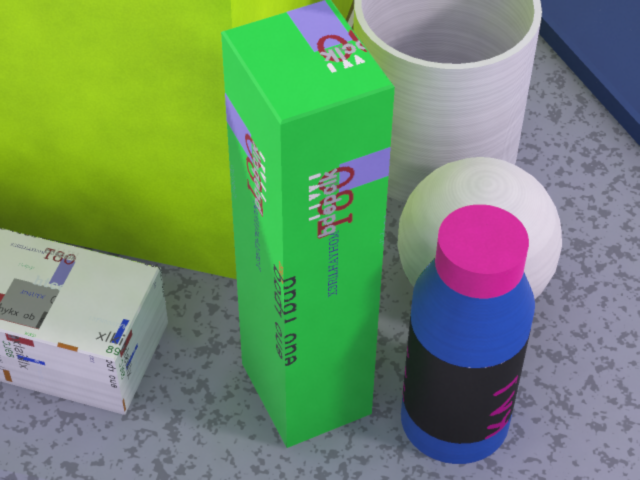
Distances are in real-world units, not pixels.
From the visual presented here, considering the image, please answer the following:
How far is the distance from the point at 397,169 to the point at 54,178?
0.482 feet

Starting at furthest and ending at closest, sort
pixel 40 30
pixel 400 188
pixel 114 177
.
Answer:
pixel 400 188
pixel 114 177
pixel 40 30

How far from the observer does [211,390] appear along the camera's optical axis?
531mm

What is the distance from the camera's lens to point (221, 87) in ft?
1.578

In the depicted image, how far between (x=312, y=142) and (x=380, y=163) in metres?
0.030

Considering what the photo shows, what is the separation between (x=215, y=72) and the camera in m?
0.476

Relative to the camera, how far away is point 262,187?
1.377ft

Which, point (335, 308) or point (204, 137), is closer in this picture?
point (335, 308)

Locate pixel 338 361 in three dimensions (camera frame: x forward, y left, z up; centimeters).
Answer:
(48.5, -0.7, -4.4)

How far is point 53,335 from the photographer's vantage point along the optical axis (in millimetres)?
501

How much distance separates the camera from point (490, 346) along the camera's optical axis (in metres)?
0.453

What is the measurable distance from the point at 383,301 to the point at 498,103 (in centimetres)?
9.5

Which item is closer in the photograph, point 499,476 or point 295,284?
point 295,284

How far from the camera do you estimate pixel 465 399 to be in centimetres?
47.6

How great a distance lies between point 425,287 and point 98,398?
0.144 metres

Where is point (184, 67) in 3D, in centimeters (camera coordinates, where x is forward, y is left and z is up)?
(47.8, 4.8, 6.2)

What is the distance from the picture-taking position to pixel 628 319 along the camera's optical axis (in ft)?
1.823

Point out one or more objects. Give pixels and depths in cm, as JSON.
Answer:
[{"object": "box", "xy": [308, 212], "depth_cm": 41.4}]
